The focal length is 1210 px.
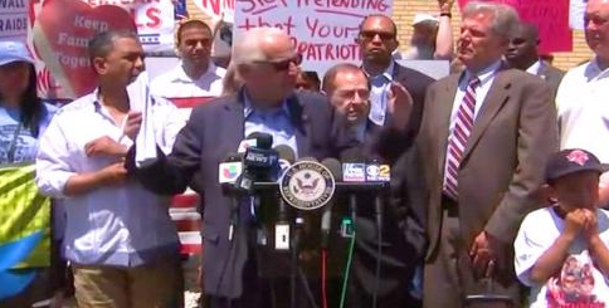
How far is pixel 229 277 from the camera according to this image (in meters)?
4.93

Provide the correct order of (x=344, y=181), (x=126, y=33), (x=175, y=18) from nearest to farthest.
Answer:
(x=344, y=181)
(x=126, y=33)
(x=175, y=18)

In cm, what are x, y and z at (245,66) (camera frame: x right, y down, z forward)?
(-24, -35, 486)

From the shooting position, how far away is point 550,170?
460 centimetres

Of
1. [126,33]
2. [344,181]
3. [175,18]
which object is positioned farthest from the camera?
[175,18]

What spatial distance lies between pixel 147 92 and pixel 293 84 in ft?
2.04

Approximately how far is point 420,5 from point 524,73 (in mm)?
10940

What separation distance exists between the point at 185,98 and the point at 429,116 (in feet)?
6.89

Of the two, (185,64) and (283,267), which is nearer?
(283,267)

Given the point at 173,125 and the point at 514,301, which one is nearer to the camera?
the point at 514,301

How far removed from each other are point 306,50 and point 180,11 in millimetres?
3114

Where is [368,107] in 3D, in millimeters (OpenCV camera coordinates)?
(273, -200, 5183)

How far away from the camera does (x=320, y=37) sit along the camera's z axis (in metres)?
6.94

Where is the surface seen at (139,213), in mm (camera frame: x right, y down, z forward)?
(-732, 262, 5335)

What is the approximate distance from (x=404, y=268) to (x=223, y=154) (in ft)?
3.17

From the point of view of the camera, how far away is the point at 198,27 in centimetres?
748

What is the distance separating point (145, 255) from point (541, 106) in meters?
1.83

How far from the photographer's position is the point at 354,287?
5.19 m

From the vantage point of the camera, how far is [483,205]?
5070 mm

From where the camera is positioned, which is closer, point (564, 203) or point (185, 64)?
point (564, 203)

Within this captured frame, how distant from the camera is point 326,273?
4.87m

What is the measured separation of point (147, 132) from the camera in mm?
4992

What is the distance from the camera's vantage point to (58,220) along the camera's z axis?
618 centimetres
